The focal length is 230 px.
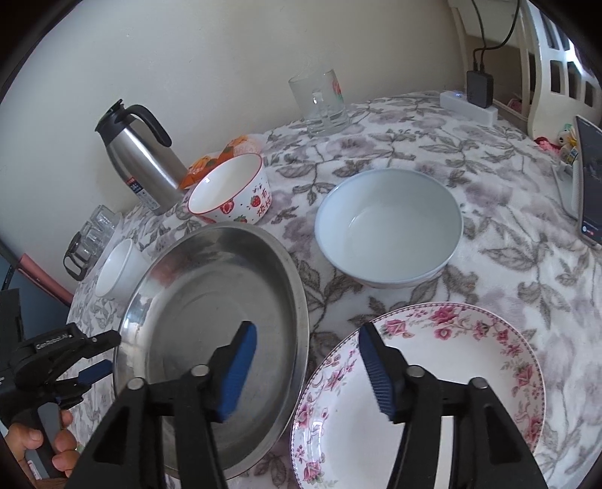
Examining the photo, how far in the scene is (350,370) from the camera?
152mm

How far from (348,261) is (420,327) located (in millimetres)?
79

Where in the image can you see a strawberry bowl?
[229,192]

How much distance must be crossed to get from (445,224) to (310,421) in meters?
0.176

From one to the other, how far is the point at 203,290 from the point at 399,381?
0.207 meters

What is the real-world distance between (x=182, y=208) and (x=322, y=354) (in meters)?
0.394

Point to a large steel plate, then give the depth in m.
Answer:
(211,296), 0.214 m

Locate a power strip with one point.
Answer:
[467, 106]

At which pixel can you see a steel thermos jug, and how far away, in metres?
(139, 158), 0.338 metres

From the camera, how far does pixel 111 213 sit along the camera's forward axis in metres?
0.527

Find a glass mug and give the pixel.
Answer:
[323, 101]

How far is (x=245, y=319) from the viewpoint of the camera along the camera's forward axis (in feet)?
0.613

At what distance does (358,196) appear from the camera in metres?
0.198

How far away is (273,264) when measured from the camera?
0.177m

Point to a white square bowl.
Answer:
[120,267]

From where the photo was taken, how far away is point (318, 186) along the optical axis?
0.939 feet

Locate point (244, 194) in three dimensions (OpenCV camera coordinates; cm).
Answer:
(-6.7, -7.8, 24.1)

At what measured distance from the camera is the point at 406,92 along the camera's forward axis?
40.5 cm

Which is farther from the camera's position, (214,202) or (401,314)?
(214,202)

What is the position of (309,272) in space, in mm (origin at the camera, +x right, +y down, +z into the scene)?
(5, 7, 223)

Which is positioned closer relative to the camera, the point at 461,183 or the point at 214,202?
the point at 461,183

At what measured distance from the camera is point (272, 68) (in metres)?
0.368

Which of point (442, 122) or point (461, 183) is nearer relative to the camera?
point (461, 183)
